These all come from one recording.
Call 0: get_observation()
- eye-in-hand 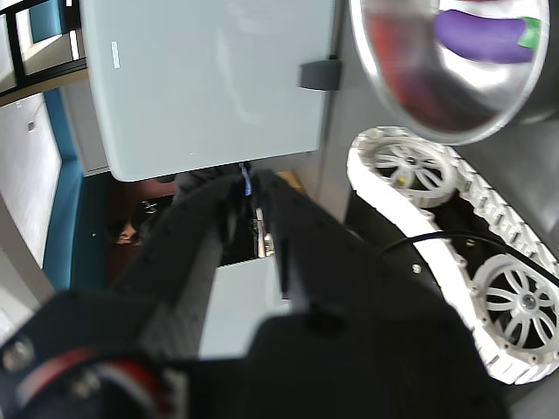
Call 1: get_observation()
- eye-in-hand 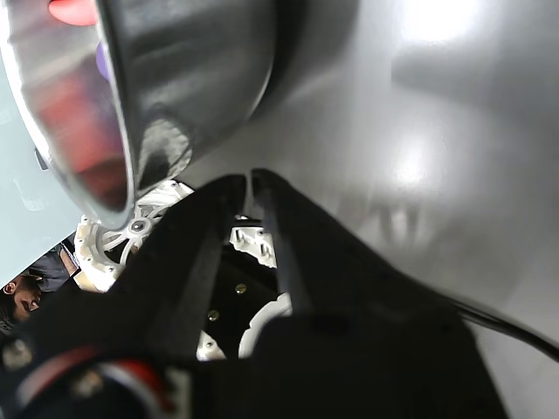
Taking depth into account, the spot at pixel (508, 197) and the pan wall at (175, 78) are 0.15 m apart.
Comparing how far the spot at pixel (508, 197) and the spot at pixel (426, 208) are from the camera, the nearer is the spot at pixel (508, 197).
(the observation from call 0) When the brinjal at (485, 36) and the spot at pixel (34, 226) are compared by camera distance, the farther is the spot at pixel (34, 226).
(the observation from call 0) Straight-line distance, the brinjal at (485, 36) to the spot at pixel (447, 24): 0.04 m.
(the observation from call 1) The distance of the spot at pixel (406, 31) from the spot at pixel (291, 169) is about 0.12 m.
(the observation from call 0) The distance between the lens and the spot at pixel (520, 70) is 0.23 m.
